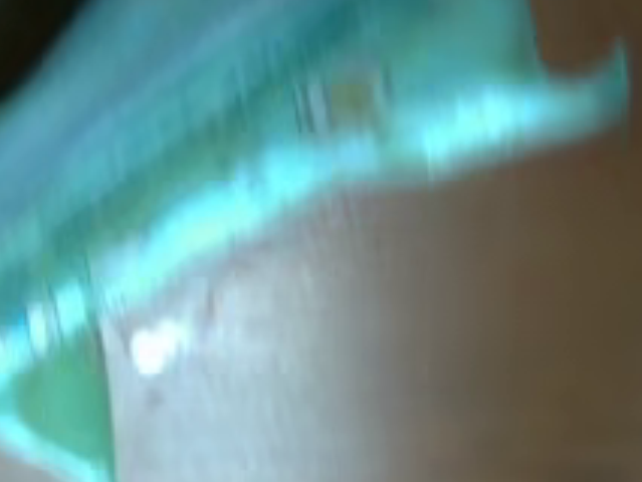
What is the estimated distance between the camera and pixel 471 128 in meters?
0.122

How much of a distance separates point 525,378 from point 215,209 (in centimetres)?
14.1

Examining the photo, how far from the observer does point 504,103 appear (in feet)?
0.401

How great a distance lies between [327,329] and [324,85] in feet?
0.369

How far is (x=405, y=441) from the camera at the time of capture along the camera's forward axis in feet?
0.827

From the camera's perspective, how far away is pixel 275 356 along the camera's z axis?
0.229 meters

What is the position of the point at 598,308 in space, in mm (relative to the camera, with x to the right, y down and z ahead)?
(64, 16, 235)

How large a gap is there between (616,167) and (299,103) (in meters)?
0.110

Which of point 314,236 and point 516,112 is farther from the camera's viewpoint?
point 314,236

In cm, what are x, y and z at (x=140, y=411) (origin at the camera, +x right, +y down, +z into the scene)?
(-4.4, 4.2, 23.4)

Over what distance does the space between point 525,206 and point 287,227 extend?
51 mm

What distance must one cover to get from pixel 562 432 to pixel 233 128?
0.544 feet

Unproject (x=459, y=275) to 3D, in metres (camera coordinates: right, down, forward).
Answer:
(0.030, 0.008, 0.223)

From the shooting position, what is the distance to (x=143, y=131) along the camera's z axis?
12.9 cm

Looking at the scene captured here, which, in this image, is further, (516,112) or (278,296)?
(278,296)

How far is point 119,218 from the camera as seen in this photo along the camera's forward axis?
0.421 feet

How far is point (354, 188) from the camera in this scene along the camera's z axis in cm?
20.6

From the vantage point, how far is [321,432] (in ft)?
0.808

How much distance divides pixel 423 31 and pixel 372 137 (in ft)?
0.046

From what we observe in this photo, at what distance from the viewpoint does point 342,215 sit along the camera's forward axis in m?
0.209
